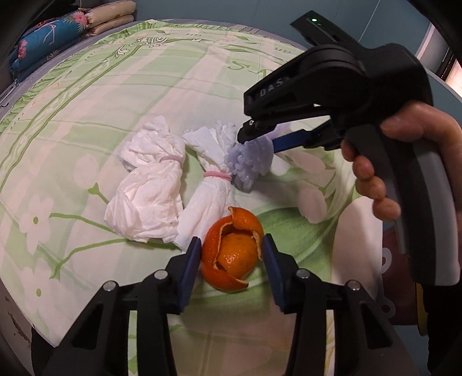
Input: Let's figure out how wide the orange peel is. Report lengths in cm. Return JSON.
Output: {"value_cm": 4.2}
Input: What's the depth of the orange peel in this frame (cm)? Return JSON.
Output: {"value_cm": 11.6}
